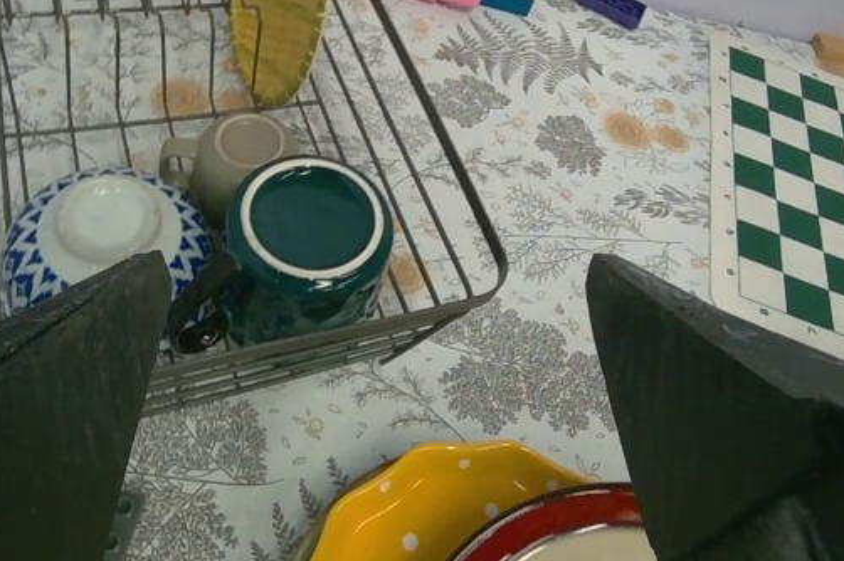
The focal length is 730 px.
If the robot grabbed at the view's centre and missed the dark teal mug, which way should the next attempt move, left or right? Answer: Left.
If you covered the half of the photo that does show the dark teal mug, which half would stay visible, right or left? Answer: Right.
